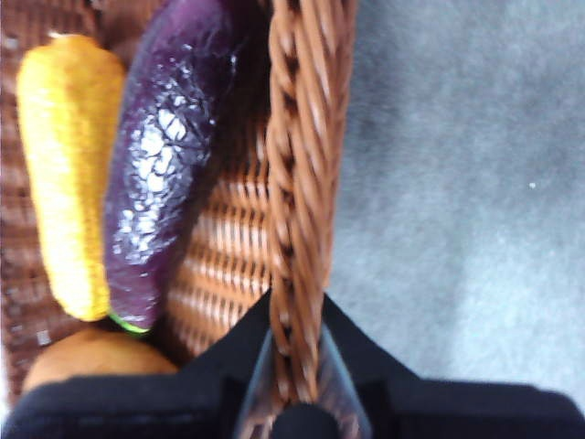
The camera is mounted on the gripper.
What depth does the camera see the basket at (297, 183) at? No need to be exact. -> Around 10 centimetres
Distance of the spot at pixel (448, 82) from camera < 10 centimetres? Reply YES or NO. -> NO
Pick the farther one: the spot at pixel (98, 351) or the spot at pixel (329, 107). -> The spot at pixel (98, 351)
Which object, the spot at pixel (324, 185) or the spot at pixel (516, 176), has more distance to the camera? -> The spot at pixel (516, 176)
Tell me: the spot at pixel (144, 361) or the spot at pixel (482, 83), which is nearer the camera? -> The spot at pixel (482, 83)
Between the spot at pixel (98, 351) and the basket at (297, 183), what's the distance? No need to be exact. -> Around 16 centimetres
